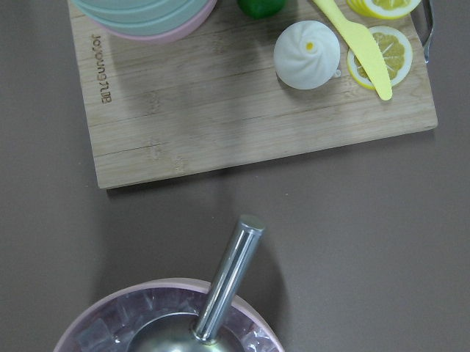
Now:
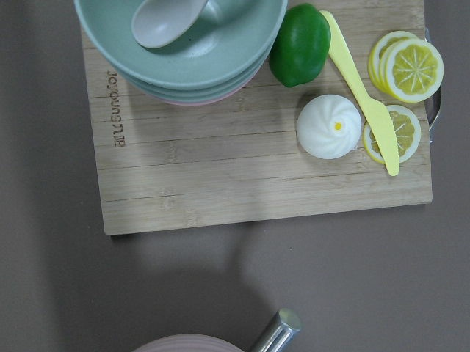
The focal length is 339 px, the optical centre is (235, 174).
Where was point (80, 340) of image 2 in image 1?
[85, 299]
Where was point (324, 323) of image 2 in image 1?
[333, 273]
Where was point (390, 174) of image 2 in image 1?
[382, 98]
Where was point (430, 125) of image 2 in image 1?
[424, 43]
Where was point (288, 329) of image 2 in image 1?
[251, 231]
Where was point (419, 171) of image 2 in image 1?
[418, 94]
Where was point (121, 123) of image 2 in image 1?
[107, 81]
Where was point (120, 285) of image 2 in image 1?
[119, 241]
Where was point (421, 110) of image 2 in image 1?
[409, 28]
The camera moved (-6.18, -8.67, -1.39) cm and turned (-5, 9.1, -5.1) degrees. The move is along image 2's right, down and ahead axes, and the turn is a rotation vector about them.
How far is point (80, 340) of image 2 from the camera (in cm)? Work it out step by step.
Same point in image 1: (85, 299)
Lens distortion: small
Corrected for the turn = (85, 299) rotated by (5, -9.1, 5.1) degrees = (10, 259)
Shift in y = 259 − 340 = -81 px
Pixels from centre = 259 − 174 = 85 px
Depth = (focal length × move down − pixels from centre × move ahead) / shift = (339 × (-8.67) − 85 × (-1.39)) / (-81) = (-2939.13 − (-118.15)) / (-81) = -2820.98 / (-81) = 34.8 cm
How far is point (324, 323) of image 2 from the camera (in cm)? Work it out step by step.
Same point in image 1: (333, 273)
Lens distortion: small
Corrected for the turn = (333, 273) rotated by (5, -9.1, 5.1) degrees = (268, 245)
Shift in y = 245 − 323 = -78 px
Pixels from centre = 245 − 174 = 71 px
Depth = (focal length × move down − pixels from centre × move ahead) / shift = (339 × (-8.67) − 71 × (-1.39)) / (-78) = (-2939.13 − (-98.69)) / (-78) = -2840.44 / (-78) = 36.4 cm
